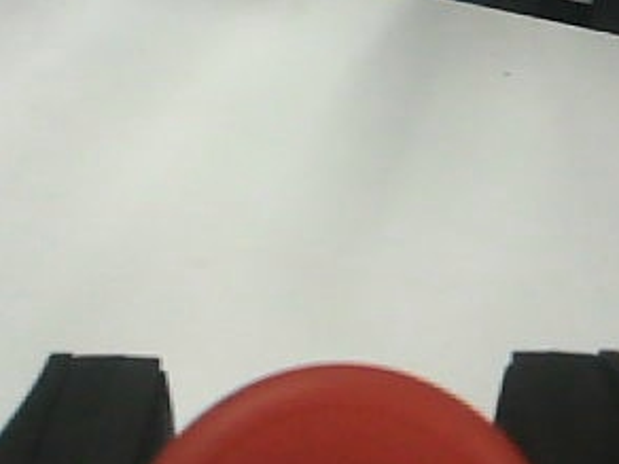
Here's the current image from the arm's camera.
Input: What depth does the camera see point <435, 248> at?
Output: 59.1 centimeters
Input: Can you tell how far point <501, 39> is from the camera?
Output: 71.8 centimeters
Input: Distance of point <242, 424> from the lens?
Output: 9.5 centimeters
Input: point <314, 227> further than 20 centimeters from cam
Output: yep
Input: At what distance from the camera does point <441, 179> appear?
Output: 62.9 centimeters
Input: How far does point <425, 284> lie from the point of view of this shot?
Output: 57.4 centimeters
